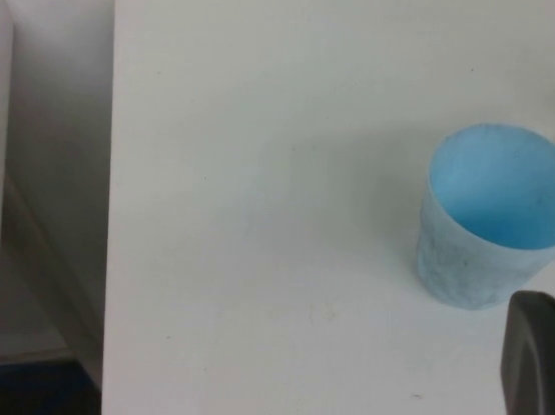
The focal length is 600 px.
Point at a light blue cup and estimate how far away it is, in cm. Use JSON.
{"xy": [500, 214], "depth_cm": 35.6}
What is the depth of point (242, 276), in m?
0.375
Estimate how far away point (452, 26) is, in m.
0.543
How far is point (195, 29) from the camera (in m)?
0.515
